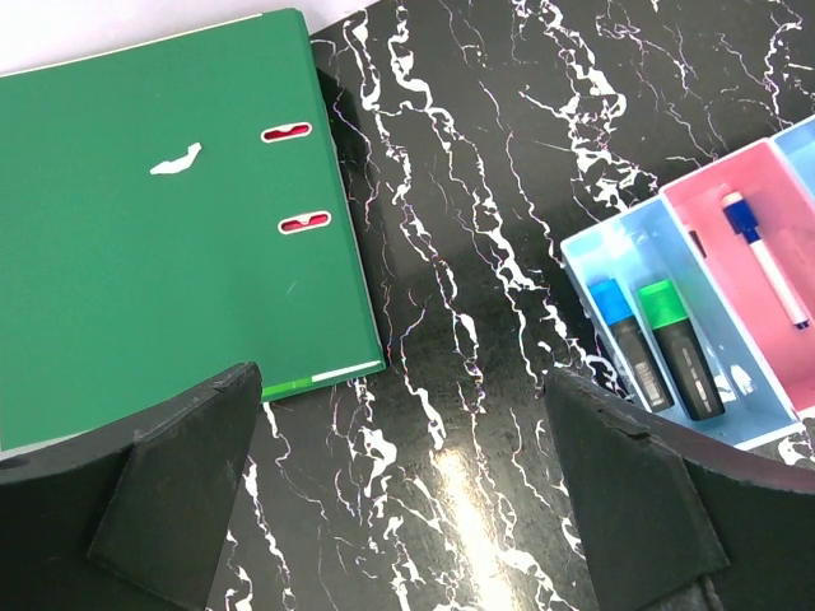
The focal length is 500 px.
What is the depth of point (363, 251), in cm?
45.7
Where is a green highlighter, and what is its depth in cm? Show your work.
Position in the image: (666, 315)
Edge pixels: (653, 284), (710, 418)
Apparent size = √((710 − 653)² + (418 − 284)²) = 146 px
True size ≈ 10.4 cm
Distance = focal length × true size / apparent size = 500 × 10.4 / 146 = 35.6 cm
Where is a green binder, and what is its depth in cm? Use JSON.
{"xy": [180, 247], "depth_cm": 38.1}
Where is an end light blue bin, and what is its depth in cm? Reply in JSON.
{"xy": [641, 247], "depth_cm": 38.9}
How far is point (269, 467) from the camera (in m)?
0.449
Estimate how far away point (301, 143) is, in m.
0.398
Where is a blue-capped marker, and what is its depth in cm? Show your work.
Position in the image: (606, 293)
Edge pixels: (601, 282), (664, 409)
Apparent size = √((664 − 601)² + (409 − 282)²) = 142 px
True size ≈ 10.3 cm
Distance = focal length × true size / apparent size = 500 × 10.3 / 142 = 36.3 cm
